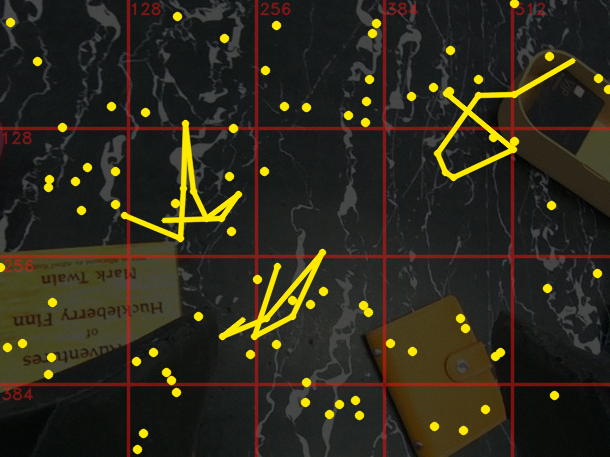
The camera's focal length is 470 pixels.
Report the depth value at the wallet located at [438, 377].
13.6 in

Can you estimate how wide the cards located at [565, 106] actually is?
2.3 in

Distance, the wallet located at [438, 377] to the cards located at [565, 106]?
10.8 in

